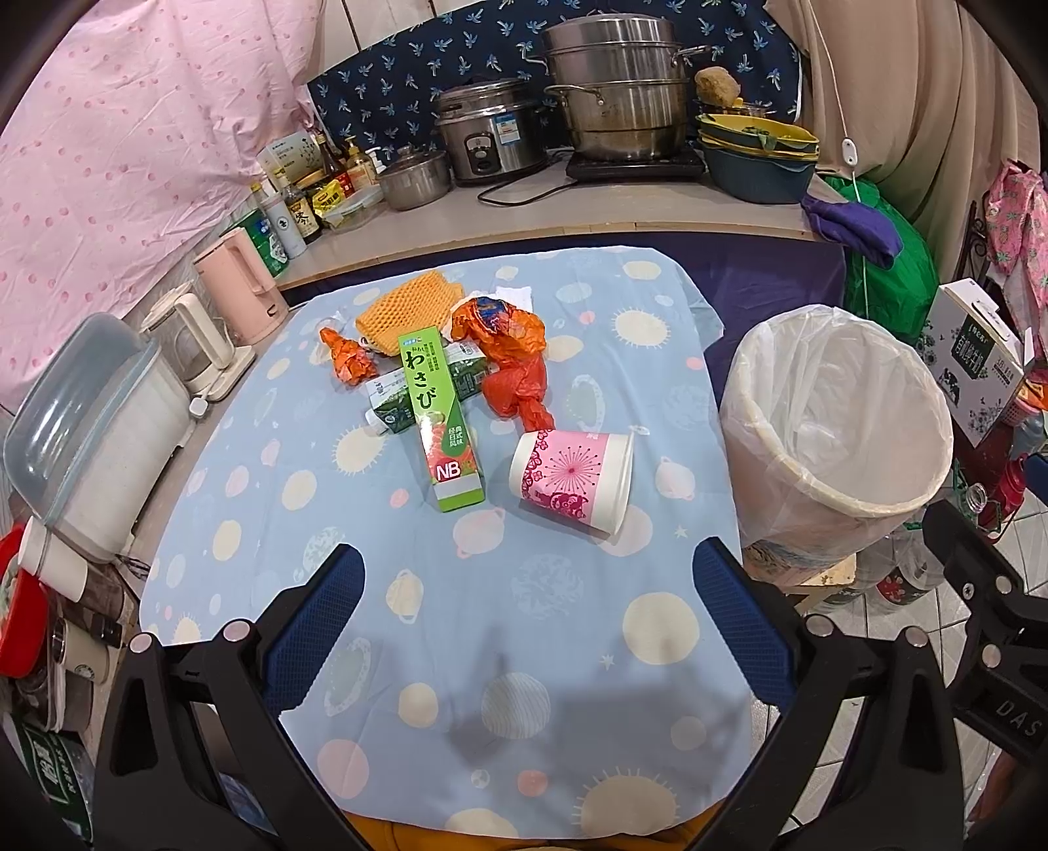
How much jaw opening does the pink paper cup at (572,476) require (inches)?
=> 3.4in
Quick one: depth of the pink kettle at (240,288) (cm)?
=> 64.7cm
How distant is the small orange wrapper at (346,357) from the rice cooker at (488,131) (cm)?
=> 65.2cm
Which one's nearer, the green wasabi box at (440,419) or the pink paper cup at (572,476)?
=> the pink paper cup
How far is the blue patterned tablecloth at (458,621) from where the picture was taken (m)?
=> 0.267m
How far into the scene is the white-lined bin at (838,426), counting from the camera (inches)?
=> 16.4in
